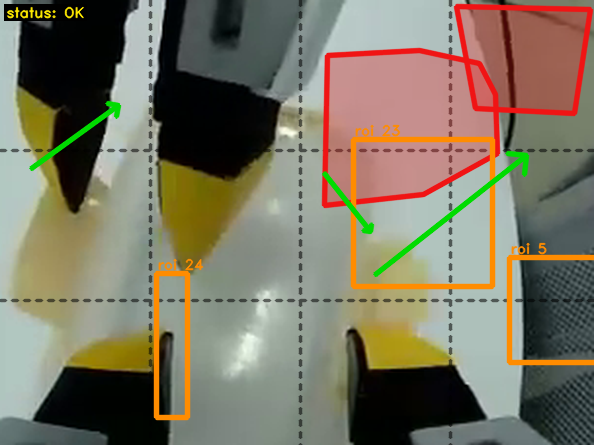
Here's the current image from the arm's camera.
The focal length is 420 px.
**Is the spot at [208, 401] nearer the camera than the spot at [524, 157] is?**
yes

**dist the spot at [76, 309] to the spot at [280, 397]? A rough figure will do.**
around 12 centimetres

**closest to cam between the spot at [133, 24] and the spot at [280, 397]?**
the spot at [280, 397]

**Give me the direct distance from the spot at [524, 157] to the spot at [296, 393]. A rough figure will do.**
around 132 centimetres

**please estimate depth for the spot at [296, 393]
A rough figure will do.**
around 20 centimetres

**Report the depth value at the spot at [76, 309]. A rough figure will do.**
around 21 centimetres

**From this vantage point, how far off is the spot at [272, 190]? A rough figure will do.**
around 25 centimetres

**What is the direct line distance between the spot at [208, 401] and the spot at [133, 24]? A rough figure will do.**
around 29 centimetres

